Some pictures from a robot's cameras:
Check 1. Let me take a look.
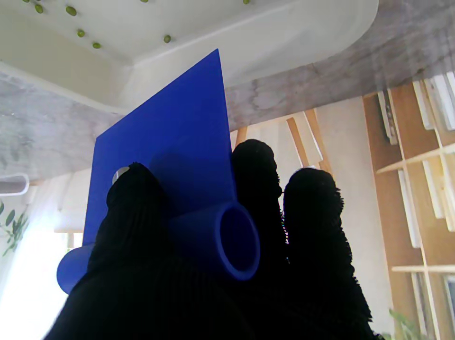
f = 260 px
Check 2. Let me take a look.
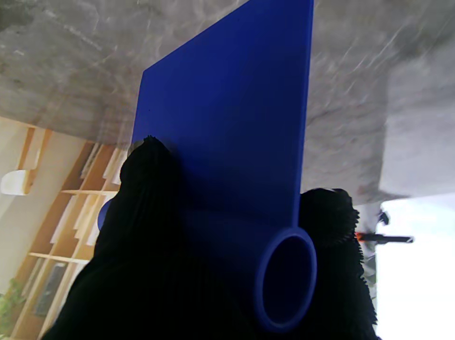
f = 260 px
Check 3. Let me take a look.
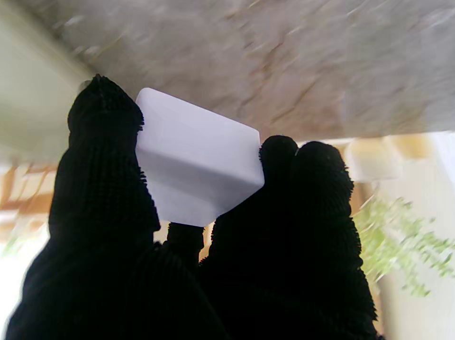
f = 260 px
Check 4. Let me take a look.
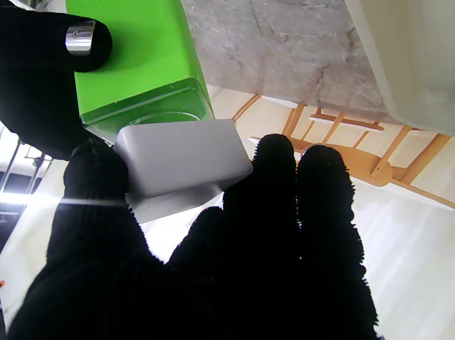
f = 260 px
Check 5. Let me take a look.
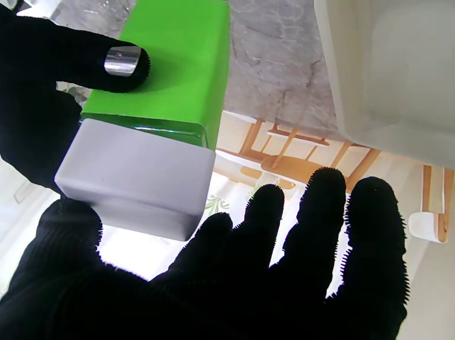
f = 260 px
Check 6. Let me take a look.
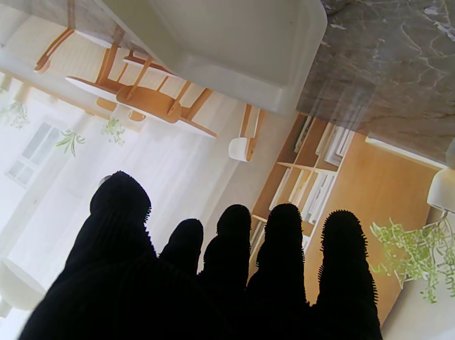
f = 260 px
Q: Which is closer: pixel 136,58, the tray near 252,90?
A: The tray near 252,90.
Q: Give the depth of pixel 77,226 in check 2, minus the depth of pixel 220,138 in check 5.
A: -27.7 cm.
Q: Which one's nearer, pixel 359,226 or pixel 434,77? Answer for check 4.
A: Pixel 434,77.
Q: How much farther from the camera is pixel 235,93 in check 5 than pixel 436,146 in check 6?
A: 19.4 cm.
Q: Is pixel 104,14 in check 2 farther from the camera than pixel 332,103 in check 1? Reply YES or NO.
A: NO.
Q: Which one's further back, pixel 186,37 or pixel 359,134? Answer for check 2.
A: Pixel 359,134.
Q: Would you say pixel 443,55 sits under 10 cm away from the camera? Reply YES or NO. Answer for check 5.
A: NO.
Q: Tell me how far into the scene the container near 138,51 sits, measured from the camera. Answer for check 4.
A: 13.4 cm.
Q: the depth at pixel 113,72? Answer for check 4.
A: 13.3 cm.
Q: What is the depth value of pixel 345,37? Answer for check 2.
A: 16.7 cm.
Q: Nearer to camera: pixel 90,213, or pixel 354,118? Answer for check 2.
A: Pixel 354,118.
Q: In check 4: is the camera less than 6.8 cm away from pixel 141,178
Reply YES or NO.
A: NO.
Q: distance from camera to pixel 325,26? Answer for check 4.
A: 31.2 cm.
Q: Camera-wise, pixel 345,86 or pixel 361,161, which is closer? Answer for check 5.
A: Pixel 345,86.
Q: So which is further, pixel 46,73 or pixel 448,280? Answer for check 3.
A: Pixel 448,280.
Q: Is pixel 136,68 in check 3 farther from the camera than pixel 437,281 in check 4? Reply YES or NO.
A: NO.
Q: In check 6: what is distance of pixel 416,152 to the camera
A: 46.0 cm.
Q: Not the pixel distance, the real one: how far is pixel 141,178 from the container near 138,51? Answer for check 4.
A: 7.8 cm.
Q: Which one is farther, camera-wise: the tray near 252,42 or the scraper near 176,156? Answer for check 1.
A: The tray.
